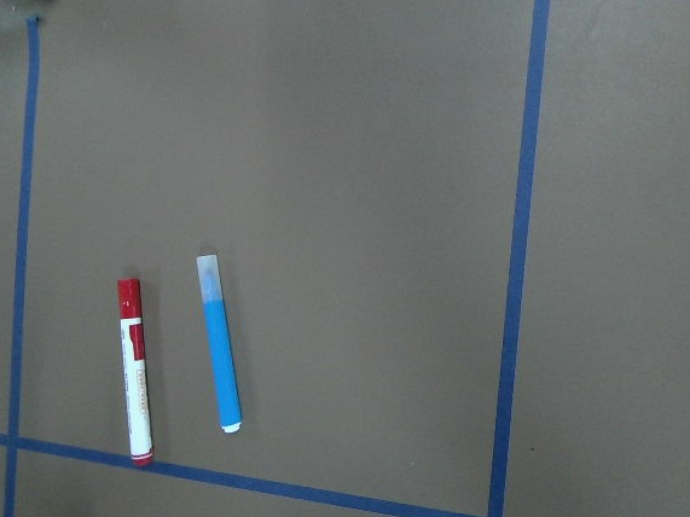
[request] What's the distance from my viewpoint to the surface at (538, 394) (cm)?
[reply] 38.0 cm.
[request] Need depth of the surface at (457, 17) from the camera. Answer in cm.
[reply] 38.7 cm.
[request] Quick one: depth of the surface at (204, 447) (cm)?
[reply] 43.9 cm.
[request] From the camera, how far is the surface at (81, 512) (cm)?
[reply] 46.5 cm.
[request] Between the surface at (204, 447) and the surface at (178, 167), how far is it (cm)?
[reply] 21.9 cm.
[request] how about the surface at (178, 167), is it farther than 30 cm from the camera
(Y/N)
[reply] Y.
